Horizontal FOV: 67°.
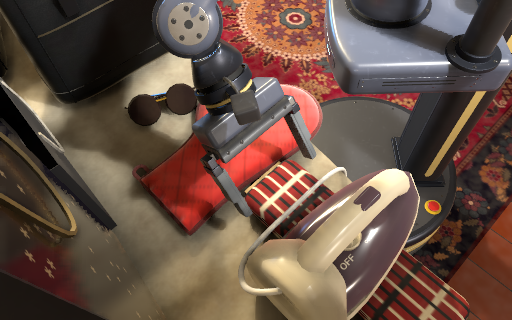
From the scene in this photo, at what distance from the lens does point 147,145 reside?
63.0 centimetres

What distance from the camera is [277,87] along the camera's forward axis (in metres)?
0.461

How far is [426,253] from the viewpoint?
135.6cm

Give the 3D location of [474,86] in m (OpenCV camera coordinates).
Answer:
(0.395, -0.133, 0.704)

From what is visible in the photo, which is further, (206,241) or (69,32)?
(69,32)

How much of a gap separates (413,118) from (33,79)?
3.127 ft

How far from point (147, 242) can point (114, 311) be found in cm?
27.4

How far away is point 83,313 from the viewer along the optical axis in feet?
0.719

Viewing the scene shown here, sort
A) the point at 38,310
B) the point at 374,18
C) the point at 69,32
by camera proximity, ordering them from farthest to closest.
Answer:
the point at 374,18
the point at 69,32
the point at 38,310

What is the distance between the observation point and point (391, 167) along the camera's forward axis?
1256 millimetres

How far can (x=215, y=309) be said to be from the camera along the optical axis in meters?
0.490

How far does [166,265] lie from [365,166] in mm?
888

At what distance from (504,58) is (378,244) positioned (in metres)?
0.464

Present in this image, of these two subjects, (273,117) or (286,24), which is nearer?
(273,117)

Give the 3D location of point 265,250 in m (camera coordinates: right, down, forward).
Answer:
(0.009, 0.088, 0.381)

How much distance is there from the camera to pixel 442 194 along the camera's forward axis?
119.6 cm

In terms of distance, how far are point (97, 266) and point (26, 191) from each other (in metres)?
0.088

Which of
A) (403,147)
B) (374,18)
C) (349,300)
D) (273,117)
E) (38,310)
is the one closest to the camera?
(38,310)

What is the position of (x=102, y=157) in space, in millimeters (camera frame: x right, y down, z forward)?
(-246, -4, 623)

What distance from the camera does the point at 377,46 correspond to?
0.696m

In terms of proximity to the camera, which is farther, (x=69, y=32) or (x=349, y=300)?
(x=69, y=32)

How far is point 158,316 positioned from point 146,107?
0.335 m

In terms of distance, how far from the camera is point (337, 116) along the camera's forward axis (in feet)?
4.517
